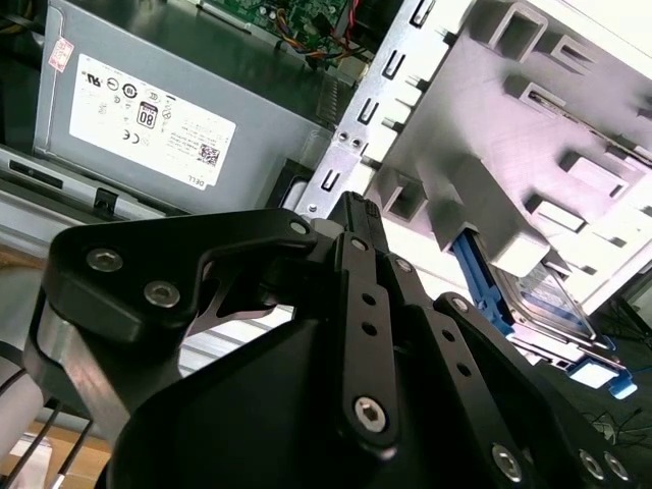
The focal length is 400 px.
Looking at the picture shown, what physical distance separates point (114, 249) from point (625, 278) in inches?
20.03

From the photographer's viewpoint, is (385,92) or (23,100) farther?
(23,100)

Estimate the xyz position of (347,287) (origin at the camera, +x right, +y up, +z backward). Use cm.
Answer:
(0.5, -1.1, -9.5)

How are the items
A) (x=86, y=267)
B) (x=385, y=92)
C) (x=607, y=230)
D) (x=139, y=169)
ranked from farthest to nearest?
1. (x=607, y=230)
2. (x=139, y=169)
3. (x=385, y=92)
4. (x=86, y=267)

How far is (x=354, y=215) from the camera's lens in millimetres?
148

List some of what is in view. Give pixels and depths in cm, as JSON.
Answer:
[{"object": "disk", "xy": [550, 307], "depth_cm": 30.3}]

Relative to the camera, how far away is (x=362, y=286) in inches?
3.88

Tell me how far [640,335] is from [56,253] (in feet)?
4.62

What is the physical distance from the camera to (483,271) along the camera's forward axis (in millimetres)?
313

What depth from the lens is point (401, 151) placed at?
14.16 inches

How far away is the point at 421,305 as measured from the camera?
111mm

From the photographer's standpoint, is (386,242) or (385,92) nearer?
(386,242)

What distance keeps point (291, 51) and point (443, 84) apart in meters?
0.13

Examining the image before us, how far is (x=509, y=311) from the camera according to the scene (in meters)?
0.27

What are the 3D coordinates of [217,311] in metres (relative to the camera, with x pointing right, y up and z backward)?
(-0.028, -0.018, -0.104)

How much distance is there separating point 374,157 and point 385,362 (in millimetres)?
312

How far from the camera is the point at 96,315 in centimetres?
7.0

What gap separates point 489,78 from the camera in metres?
0.32
